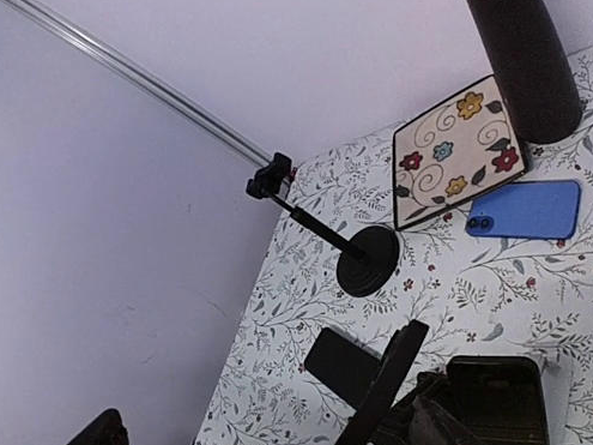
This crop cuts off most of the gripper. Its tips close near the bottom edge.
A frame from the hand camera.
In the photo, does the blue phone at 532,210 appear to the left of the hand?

nope

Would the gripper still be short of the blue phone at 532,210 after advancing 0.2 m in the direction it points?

yep

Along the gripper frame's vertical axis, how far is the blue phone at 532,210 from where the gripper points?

0.069 m down

